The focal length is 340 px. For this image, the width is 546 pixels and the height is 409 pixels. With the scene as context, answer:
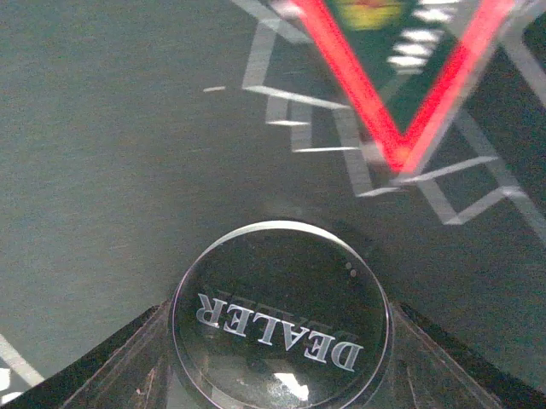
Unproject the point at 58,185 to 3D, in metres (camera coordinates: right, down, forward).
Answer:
(-0.062, -0.006, 0.096)

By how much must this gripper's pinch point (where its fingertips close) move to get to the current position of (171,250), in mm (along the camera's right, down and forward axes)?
(-32, -20, 2)

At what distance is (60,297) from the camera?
0.102 metres

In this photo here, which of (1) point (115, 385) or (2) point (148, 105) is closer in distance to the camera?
(1) point (115, 385)

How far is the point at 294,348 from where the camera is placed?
9.0 cm

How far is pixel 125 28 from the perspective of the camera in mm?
89

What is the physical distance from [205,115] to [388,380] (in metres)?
0.091

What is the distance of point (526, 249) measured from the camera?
92 mm

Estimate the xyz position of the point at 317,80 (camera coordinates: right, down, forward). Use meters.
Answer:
(0.013, -0.033, 0.088)

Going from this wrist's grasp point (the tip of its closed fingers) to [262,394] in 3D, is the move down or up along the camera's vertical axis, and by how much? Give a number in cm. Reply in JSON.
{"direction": "down", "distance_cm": 1.8}

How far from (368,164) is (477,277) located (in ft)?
0.147

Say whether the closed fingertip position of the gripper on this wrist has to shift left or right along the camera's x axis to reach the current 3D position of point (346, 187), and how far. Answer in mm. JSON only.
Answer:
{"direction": "right", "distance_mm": 18}

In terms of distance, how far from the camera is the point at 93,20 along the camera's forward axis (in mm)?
89

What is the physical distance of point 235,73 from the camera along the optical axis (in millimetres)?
89

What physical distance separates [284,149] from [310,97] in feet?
0.050

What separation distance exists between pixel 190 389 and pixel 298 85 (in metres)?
0.088

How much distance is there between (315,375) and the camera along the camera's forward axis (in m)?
0.089

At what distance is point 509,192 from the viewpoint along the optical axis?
0.090 m

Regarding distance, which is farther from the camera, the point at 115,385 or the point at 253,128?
the point at 253,128

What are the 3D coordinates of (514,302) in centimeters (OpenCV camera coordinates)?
(7.0, 2.8, 9.4)

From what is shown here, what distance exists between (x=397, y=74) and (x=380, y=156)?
0.021 meters

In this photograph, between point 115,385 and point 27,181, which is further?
point 27,181

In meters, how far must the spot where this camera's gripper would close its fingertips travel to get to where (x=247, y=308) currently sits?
0.011

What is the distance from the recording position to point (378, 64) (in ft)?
0.256

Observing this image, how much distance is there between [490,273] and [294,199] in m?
0.059
